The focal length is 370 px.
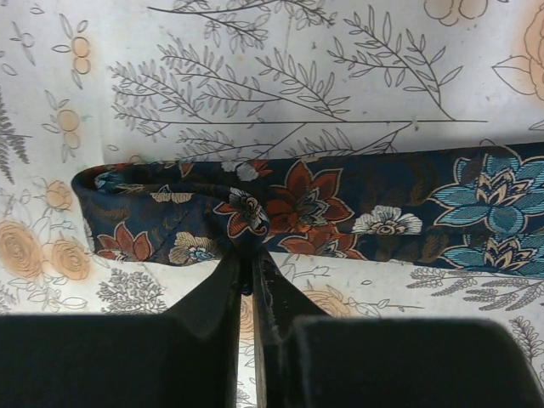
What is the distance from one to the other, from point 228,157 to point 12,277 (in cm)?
17.8

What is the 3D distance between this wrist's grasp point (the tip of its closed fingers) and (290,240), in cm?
1.9

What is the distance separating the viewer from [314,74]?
14.4 cm

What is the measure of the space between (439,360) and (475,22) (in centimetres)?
13.1

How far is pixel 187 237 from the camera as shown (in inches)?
5.33

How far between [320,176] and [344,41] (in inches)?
1.99

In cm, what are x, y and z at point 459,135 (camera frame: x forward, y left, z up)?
(13.7, -6.8, 2.5)

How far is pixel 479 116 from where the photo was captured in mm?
134

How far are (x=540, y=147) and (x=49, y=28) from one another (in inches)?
8.13

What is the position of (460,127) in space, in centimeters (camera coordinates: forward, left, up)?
(13.7, -6.8, 2.8)

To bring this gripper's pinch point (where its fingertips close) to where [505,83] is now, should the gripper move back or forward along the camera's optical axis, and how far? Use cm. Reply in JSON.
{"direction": "back", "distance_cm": 2.0}

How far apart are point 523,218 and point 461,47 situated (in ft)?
0.202

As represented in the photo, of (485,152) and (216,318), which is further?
(485,152)

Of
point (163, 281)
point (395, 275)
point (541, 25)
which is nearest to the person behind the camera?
point (541, 25)

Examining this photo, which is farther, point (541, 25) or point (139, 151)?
point (139, 151)

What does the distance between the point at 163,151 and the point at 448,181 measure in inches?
4.74

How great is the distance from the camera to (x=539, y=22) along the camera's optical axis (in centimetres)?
12.2

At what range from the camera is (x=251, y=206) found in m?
0.128

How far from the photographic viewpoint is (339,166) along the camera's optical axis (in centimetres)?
13.8

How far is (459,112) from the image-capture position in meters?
0.135

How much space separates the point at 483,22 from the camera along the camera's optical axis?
0.125 m

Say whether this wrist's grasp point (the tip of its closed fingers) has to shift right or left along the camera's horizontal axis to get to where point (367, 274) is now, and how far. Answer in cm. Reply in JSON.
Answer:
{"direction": "right", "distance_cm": 5.1}

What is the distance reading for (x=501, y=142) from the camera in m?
0.135

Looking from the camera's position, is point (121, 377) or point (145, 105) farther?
point (145, 105)

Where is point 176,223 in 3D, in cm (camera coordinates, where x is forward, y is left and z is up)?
(13.4, 3.6, -0.7)

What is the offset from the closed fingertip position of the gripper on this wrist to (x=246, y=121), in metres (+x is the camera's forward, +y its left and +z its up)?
(0.008, 0.001, 0.055)

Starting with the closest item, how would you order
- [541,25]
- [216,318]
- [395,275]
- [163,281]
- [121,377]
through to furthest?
1. [121,377]
2. [216,318]
3. [541,25]
4. [395,275]
5. [163,281]
